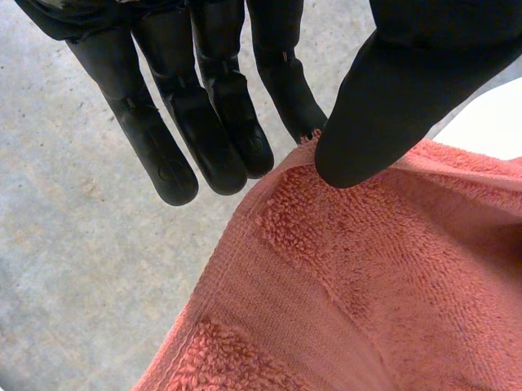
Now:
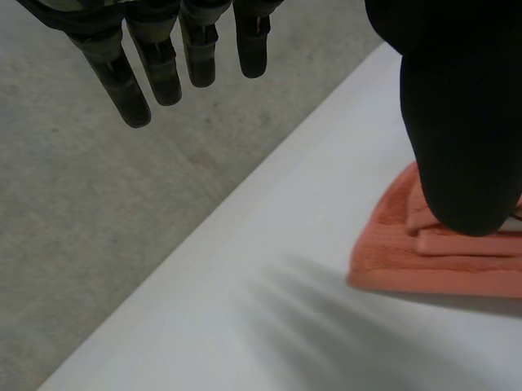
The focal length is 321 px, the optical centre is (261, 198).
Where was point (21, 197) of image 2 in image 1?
[136, 246]
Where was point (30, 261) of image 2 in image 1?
[137, 305]
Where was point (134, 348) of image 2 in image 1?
out of view
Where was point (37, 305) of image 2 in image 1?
[138, 349]
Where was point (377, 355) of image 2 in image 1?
out of view
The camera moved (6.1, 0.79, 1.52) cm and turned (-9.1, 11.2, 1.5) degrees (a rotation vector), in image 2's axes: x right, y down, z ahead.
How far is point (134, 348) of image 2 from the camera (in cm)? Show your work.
Same point in image 1: out of view, so can't triangulate
Depth by eye ≈ 44.9 cm
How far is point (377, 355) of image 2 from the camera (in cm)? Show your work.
Same point in image 1: out of view, so can't triangulate
Depth by eye ≈ 21.7 cm
